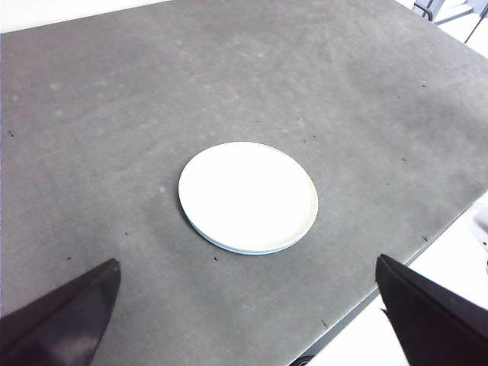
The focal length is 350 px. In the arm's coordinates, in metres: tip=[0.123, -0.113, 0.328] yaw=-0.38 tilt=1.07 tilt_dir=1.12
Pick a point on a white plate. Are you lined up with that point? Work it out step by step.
White plate: at (248, 197)
Where the gripper would land if it went straight down: below the picture
Gap right in the picture ~ 0.030 m
Gap up in the picture ~ 0.264 m
Picture right, in the arm's axes = (cos(yaw), sin(yaw)) = (cos(-0.38), sin(-0.38)) = (0.929, -0.371)
Picture up, in the arm's axes = (-sin(yaw), cos(yaw)) = (0.371, 0.929)
Move = gap right * picture right + gap up * picture up = 0.030 * (0.929, -0.371) + 0.264 * (0.371, 0.929) = (0.126, 0.234) m
New position = tip + move = (0.123, -0.113) + (0.126, 0.234) = (0.249, 0.121) m
Distance to move = sqrt(0.126**2 + 0.234**2) = 0.266 m
Lined up (within 0.02 m)? 0.266 >= 0.02, so no
